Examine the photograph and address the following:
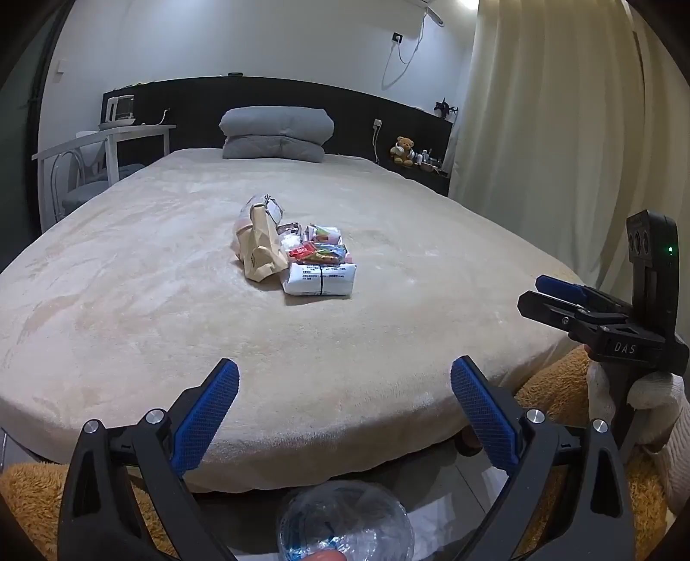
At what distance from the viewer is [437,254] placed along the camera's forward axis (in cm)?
49.6

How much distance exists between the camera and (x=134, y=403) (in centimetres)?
15.8

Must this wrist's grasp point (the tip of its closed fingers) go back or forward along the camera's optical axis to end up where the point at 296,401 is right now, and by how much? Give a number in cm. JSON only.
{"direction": "forward", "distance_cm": 8.5}

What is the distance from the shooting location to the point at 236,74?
52.62 inches

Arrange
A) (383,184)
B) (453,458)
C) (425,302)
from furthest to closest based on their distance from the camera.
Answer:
1. (383,184)
2. (453,458)
3. (425,302)

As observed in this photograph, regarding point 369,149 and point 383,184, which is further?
point 369,149

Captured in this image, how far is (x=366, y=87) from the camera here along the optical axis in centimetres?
173.9

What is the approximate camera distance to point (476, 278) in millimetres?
440

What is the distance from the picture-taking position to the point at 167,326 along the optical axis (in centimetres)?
21.9

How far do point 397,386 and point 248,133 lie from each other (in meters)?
1.56

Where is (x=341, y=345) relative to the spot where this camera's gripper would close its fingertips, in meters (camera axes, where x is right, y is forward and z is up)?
(-0.004, 0.137, -0.023)

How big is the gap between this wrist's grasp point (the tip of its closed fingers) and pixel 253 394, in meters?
0.12

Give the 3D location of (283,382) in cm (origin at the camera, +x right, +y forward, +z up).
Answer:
(-5.6, 22.3, -8.4)

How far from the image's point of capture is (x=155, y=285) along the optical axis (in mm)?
254

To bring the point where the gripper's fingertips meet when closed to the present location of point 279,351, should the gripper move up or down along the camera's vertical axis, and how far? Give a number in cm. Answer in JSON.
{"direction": "down", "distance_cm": 2.5}

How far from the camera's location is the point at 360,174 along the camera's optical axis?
125.6cm

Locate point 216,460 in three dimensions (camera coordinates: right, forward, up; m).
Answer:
(-0.113, 0.176, -0.150)

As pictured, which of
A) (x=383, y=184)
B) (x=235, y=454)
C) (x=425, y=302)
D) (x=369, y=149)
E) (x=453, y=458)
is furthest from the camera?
(x=369, y=149)

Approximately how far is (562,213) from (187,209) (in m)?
1.58

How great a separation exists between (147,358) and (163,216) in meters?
0.37

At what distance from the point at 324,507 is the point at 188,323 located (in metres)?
0.49

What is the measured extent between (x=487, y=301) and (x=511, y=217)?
4.620ft

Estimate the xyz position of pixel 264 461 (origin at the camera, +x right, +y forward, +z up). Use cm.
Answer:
(-7.5, 19.8, -15.9)

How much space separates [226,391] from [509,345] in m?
0.37

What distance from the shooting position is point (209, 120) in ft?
4.81

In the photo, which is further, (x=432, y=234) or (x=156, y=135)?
(x=156, y=135)

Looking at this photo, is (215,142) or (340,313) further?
(215,142)
